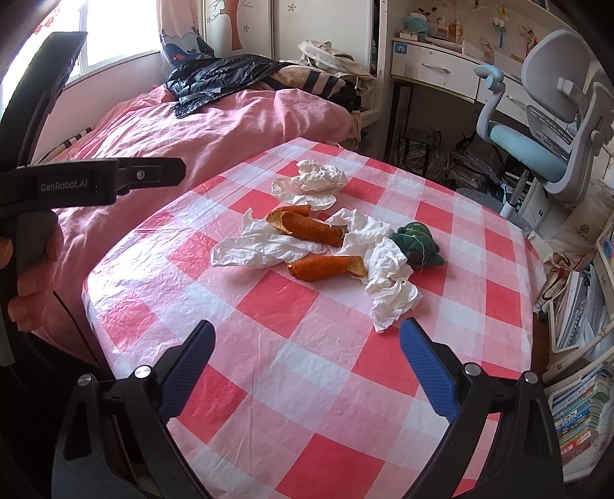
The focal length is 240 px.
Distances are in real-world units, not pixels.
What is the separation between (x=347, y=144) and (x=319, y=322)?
2.170 ft

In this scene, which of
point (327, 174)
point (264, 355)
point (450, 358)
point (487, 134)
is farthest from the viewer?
point (487, 134)

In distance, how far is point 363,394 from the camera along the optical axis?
0.149 m

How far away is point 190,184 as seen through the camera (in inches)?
13.13

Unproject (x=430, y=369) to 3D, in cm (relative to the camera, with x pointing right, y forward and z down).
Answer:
(4.6, 7.2, 4.1)

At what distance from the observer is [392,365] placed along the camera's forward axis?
0.537ft

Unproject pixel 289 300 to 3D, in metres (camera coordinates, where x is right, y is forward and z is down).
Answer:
(-0.015, 0.207, 0.037)

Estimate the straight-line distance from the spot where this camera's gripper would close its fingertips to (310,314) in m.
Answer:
0.069

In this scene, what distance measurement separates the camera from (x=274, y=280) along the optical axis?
22.1 centimetres

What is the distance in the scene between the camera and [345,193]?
0.323 meters

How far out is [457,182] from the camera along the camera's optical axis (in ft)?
3.569

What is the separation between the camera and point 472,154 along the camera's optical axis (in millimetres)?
1031

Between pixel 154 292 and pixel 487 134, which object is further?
pixel 487 134

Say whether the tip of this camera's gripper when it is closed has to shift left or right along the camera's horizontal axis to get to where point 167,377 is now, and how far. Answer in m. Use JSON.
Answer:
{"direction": "left", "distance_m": 0.049}

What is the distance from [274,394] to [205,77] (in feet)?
3.274

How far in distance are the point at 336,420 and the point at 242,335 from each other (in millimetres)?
99

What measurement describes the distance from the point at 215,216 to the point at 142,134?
0.382 metres

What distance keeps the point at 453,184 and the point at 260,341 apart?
4.475 feet

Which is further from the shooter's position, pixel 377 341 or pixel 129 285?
pixel 129 285

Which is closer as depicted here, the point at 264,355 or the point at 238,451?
the point at 238,451

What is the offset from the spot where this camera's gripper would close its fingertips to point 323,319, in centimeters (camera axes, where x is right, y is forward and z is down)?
(1.3, 6.5, 1.5)

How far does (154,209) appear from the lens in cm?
29.4

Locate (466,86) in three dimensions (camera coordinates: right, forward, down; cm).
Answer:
(67.0, 61.9, -72.3)

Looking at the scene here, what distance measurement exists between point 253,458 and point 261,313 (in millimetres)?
121

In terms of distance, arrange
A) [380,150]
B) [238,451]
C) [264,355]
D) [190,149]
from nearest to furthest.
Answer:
[238,451] → [264,355] → [190,149] → [380,150]

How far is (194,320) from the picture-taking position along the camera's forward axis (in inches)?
7.37

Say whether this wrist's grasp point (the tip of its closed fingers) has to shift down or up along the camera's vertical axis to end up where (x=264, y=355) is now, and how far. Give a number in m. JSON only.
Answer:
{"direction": "down", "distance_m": 0.039}
